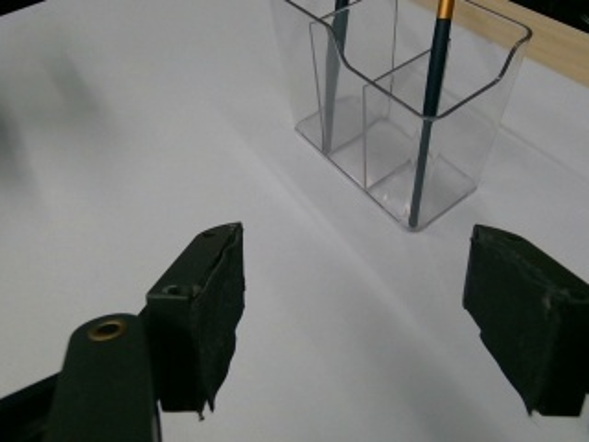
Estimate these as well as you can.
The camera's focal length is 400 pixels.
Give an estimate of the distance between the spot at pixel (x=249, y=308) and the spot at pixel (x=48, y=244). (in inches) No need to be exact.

~6 inches

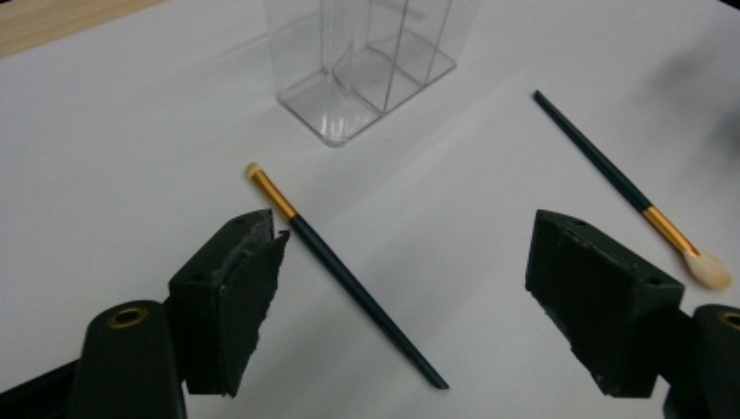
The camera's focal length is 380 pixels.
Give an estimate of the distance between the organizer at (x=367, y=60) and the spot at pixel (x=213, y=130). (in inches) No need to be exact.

~4 inches

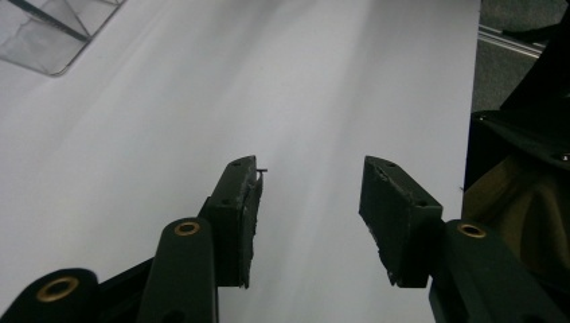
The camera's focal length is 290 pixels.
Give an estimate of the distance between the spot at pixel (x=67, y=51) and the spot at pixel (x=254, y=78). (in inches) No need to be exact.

~6 inches

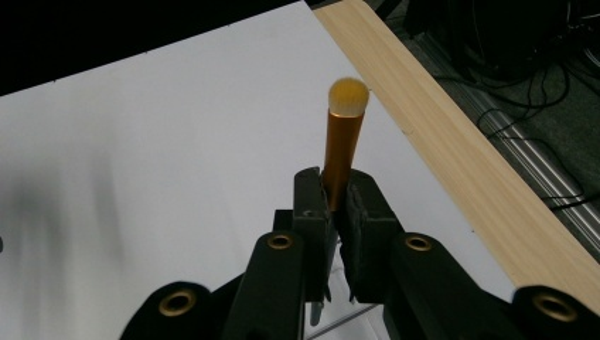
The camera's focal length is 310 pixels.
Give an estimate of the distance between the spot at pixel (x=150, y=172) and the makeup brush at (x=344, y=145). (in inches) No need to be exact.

~12 inches

